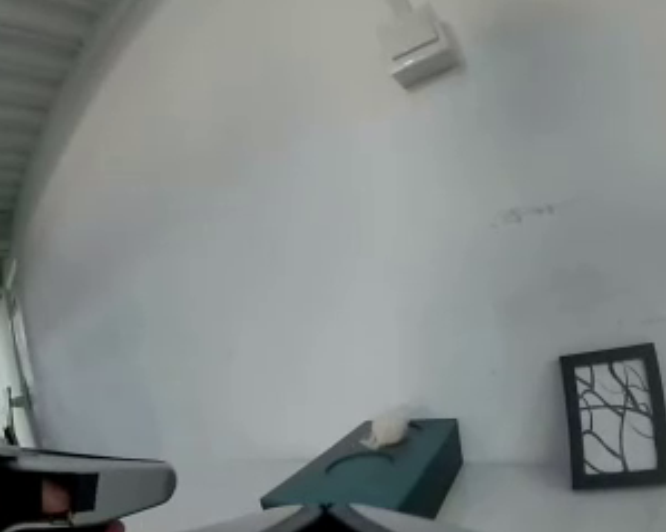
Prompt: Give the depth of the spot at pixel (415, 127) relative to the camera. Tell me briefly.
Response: From where the picture was taken, the spot at pixel (415, 127) is about 46.9 centimetres away.

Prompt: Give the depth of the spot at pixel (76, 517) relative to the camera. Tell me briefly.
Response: From where the picture was taken, the spot at pixel (76, 517) is about 10.6 centimetres away.

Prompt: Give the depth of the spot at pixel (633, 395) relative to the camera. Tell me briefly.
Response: From where the picture was taken, the spot at pixel (633, 395) is about 28.2 centimetres away.

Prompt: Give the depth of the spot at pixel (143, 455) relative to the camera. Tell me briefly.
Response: From where the picture was taken, the spot at pixel (143, 455) is about 92.4 centimetres away.

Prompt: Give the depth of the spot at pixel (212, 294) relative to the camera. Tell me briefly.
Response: From where the picture was taken, the spot at pixel (212, 294) is about 69.8 centimetres away.

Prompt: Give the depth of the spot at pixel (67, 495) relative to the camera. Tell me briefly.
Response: From where the picture was taken, the spot at pixel (67, 495) is about 10.5 centimetres away.

